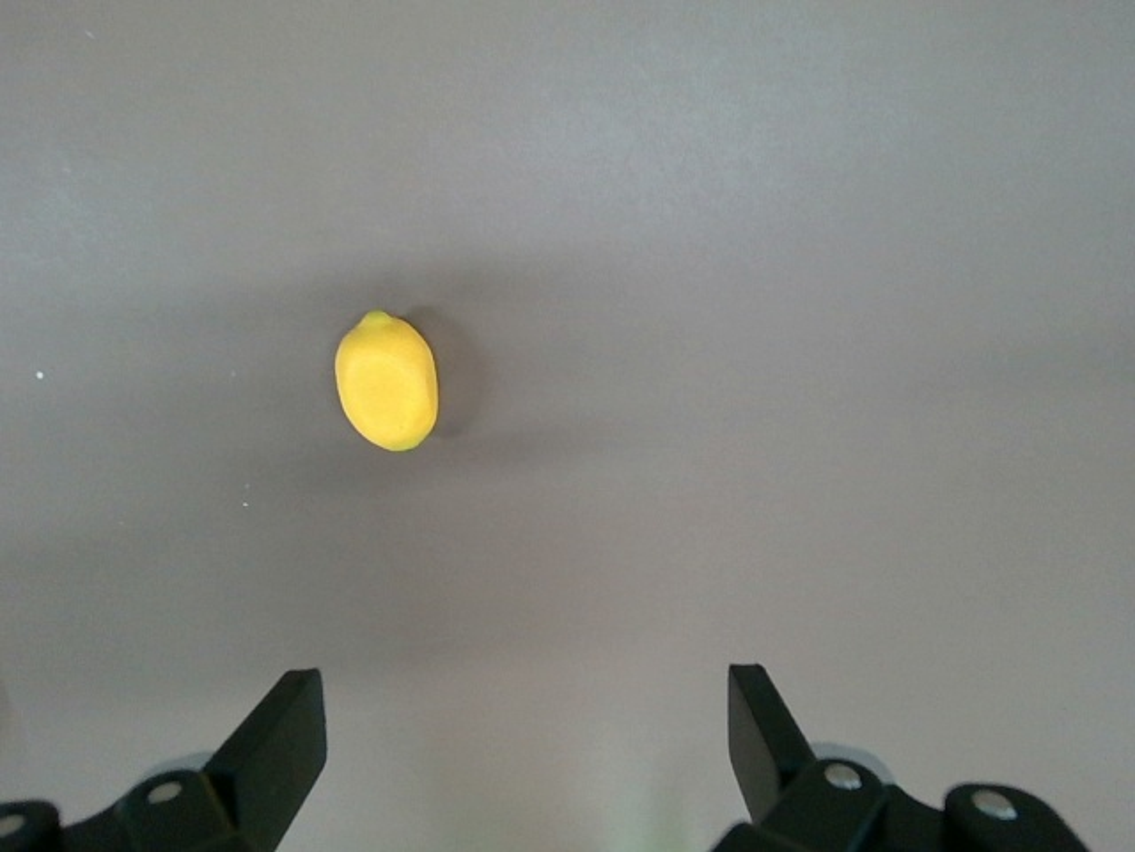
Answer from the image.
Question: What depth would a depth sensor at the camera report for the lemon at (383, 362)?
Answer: 41.5 cm

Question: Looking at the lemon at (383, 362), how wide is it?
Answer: 6.0 cm

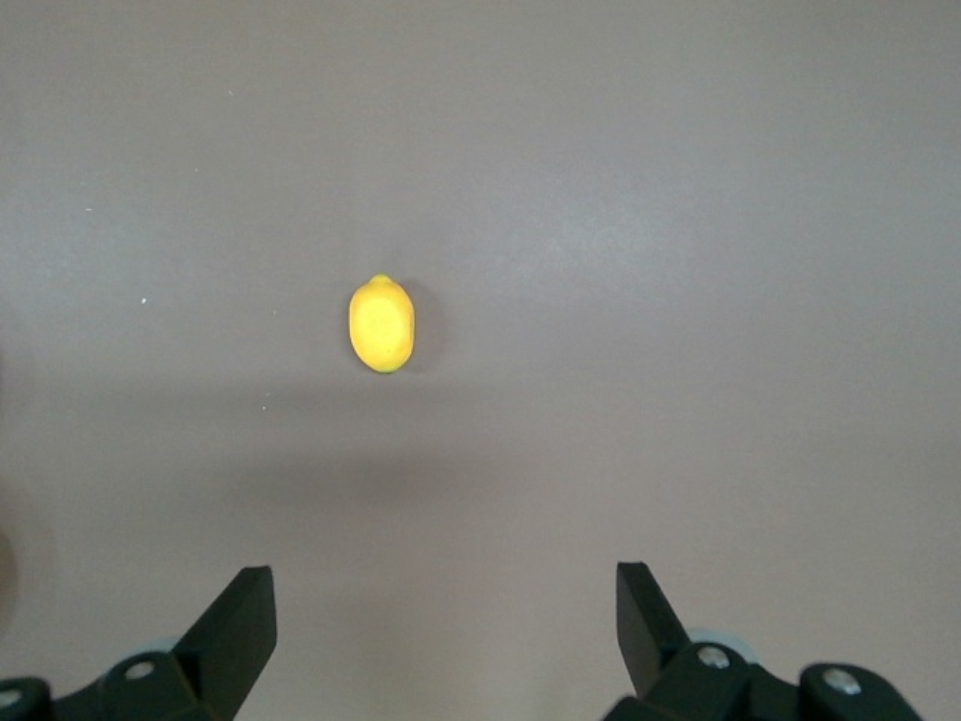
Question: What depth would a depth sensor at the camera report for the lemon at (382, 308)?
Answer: 52.0 cm

